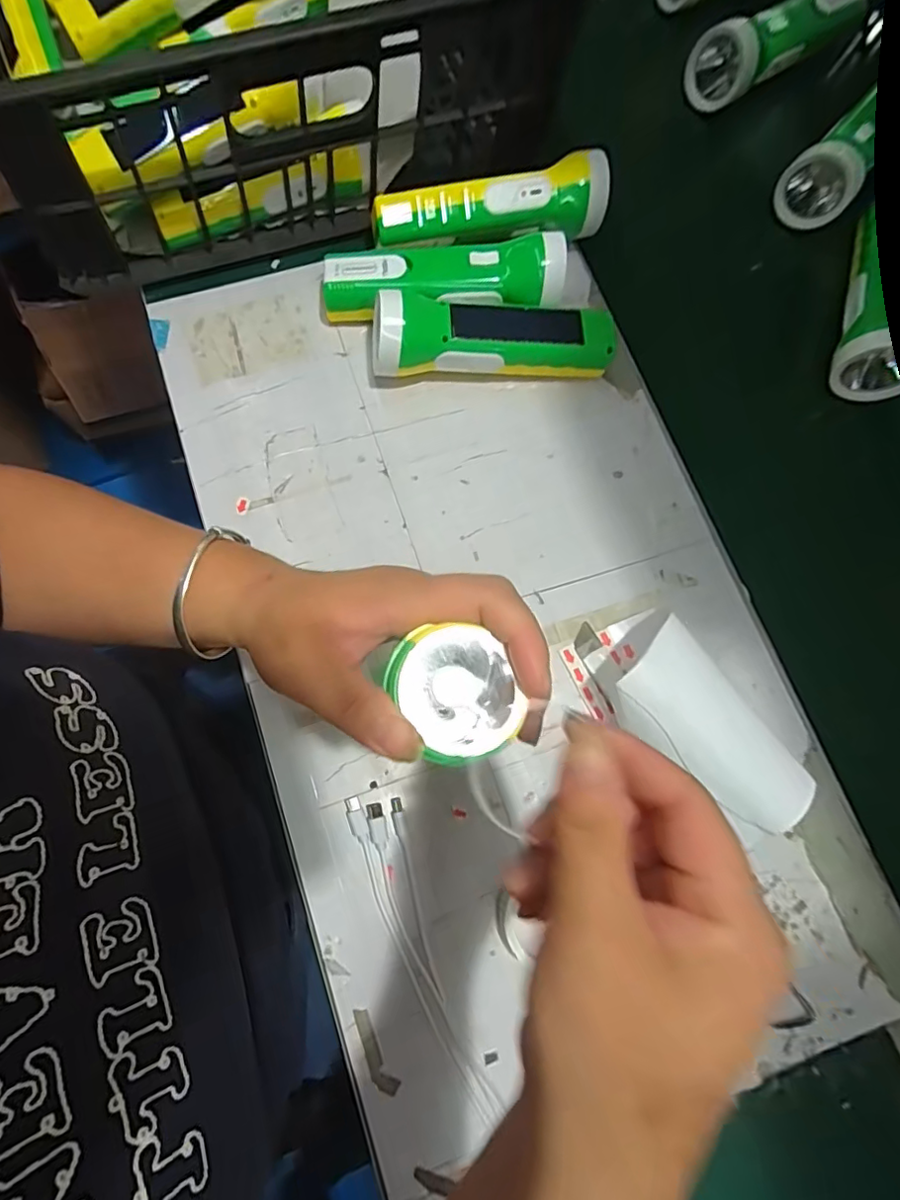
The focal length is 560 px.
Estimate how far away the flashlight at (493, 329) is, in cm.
38.7
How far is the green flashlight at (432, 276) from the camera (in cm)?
39.7
